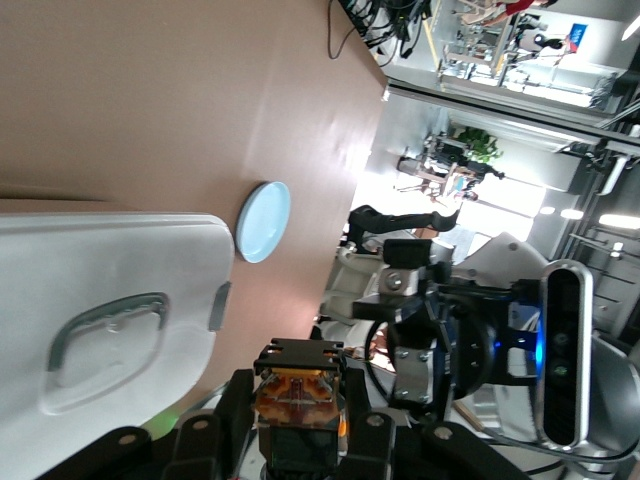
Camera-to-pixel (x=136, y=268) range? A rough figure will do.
35 centimetres.
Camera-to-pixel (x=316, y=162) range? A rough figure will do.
104 centimetres.
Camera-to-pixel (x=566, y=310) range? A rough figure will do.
22 centimetres.
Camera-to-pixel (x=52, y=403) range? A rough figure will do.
31 centimetres.
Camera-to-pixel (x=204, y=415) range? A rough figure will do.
12 centimetres.
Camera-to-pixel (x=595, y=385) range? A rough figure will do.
24 centimetres.
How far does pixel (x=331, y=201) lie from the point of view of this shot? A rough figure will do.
127 centimetres.
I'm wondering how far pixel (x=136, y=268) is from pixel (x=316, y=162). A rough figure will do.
75 centimetres.
